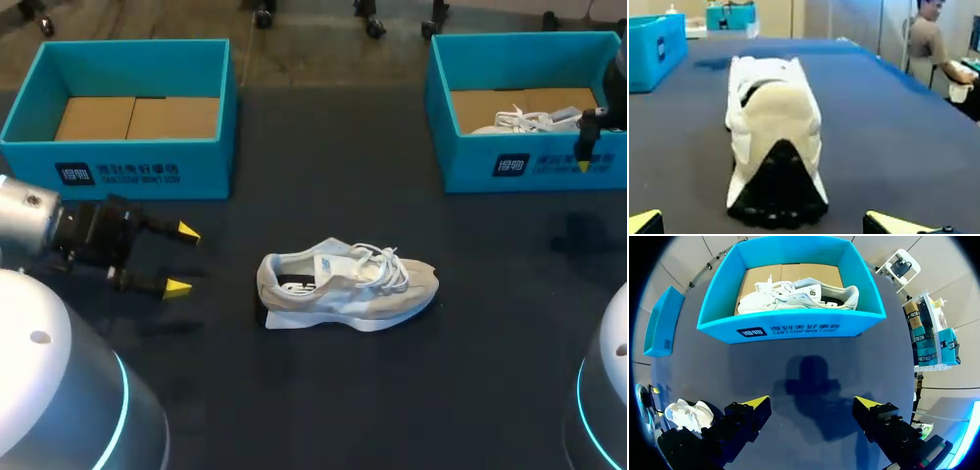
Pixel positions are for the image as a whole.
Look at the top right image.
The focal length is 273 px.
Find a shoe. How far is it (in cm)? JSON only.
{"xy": [770, 121], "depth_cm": 21.3}
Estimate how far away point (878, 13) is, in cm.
212.7
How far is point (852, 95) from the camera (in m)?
0.53
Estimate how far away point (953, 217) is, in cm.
21.6
